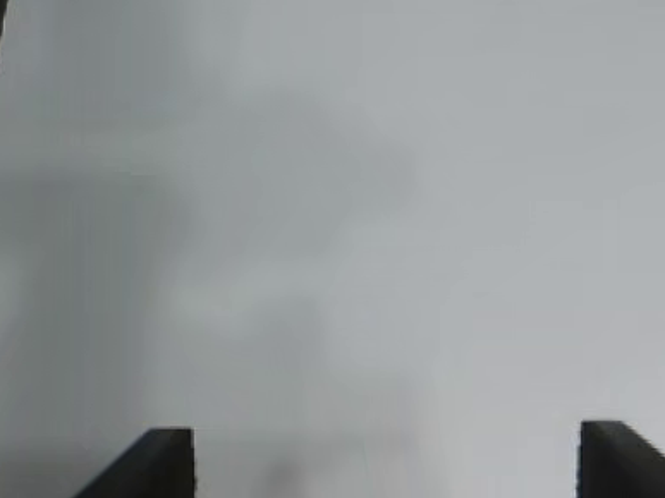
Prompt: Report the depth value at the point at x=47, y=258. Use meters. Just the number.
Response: 0.318

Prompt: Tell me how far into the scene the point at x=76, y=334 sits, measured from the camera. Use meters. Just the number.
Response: 0.308

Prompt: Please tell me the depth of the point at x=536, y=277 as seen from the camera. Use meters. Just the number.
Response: 0.308

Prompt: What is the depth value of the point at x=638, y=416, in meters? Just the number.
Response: 0.289

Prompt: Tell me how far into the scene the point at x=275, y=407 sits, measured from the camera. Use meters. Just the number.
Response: 0.297

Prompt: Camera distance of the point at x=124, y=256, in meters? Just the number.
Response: 0.318

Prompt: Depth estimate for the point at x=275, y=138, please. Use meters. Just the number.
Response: 0.331

